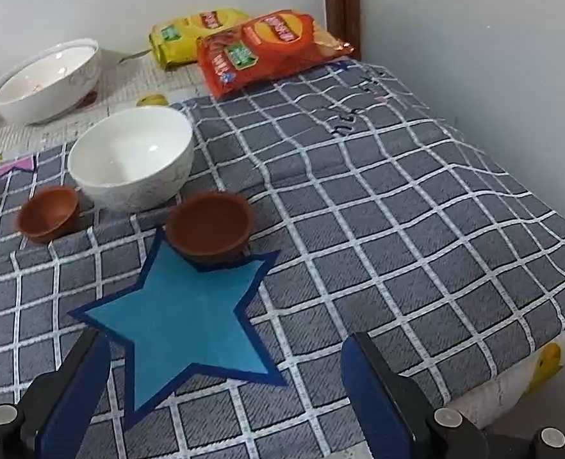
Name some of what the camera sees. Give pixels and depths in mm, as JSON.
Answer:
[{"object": "blue star", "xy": [186, 318], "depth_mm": 285}]

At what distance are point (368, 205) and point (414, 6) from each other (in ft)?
1.289

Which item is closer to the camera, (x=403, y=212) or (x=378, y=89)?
(x=403, y=212)

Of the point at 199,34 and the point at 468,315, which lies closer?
the point at 468,315

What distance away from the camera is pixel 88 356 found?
8.9cm

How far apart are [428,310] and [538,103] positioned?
0.307 metres

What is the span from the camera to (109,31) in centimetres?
58.3

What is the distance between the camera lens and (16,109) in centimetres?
44.0

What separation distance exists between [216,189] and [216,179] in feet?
0.053

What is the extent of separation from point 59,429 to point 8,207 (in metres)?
0.419

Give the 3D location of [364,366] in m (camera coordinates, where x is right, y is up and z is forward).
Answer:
(0.022, -0.035, 0.097)

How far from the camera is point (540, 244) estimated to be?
321 mm

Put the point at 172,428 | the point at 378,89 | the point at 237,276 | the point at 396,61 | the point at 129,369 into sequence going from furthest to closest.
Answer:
the point at 396,61, the point at 378,89, the point at 237,276, the point at 129,369, the point at 172,428

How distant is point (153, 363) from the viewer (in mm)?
262

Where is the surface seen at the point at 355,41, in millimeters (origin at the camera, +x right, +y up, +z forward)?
(155, 373, 718)

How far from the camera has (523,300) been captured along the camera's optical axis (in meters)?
0.266

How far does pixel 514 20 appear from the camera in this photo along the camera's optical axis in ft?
1.184

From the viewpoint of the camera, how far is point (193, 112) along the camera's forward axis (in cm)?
45.7
